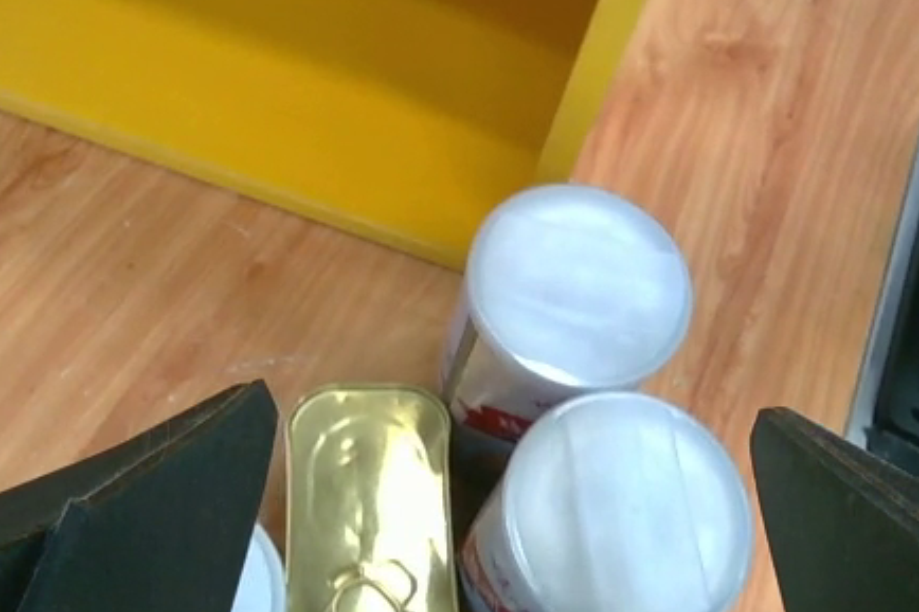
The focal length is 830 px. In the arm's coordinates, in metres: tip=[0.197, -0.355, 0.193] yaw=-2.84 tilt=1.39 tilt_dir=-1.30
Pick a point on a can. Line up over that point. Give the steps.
Can: pixel (371, 610)
Going straight down, the gripper lands at: (444, 569)
Error right in the picture ≈ -0.021 m
Error up in the picture ≈ -0.013 m
Picture right, in the arm's axes = (cos(yaw), sin(yaw)) = (cos(-2.84), sin(-2.84)) = (-0.955, -0.297)
Picture up, in the arm's axes = (-sin(yaw), cos(yaw)) = (0.297, -0.955)
Move = error right × picture right + error up × picture up = -0.021 × (-0.955, -0.297) + (-0.013) × (0.297, -0.955) = (0.016, 0.019) m
Target = tip + move = (0.197, -0.355) + (0.016, 0.019) = (0.213, -0.336) m
Distance to move = √(0.016² + 0.019²) = 0.025 m
Lined up before moving (within 0.02 m)? 0.025 ≥ 0.02, so no
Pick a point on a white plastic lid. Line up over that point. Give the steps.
White plastic lid: pixel (579, 282)
Going straight down, the gripper lands at: (444, 569)
Error right in the picture ≈ 0.027 m
Error up in the picture ≈ 0.066 m
Picture right, in the arm's axes = (cos(yaw), sin(yaw)) = (cos(-2.84), sin(-2.84)) = (-0.955, -0.297)
Picture up, in the arm's axes = (-sin(yaw), cos(yaw)) = (0.297, -0.955)
Move = error right × picture right + error up × picture up = 0.027 × (-0.955, -0.297) + 0.066 × (0.297, -0.955) = (-0.006, -0.071) m
Target = tip + move = (0.197, -0.355) + (-0.006, -0.071) = (0.191, -0.426) m
Distance to move = √((-0.006)² + (-0.071)²) = 0.071 m
Lined up before moving (within 0.02 m)? 0.071 ≥ 0.02, so no
